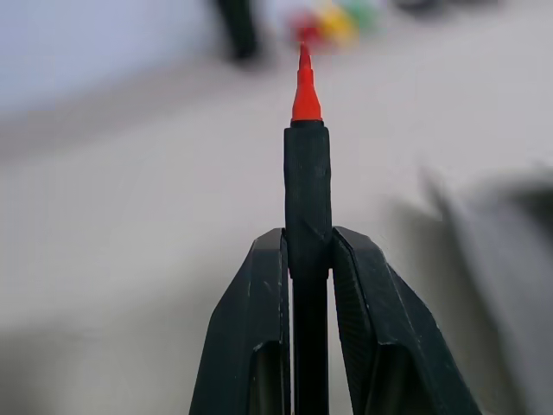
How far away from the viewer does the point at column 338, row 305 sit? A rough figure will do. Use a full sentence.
The point at column 338, row 305 has a depth from the camera of 9 cm.
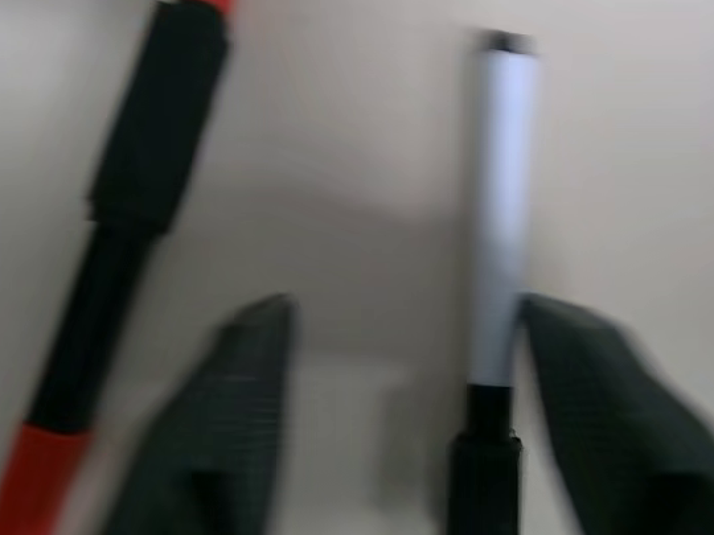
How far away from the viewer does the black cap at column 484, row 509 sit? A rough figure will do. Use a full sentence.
The black cap at column 484, row 509 has a depth from the camera of 10 cm.
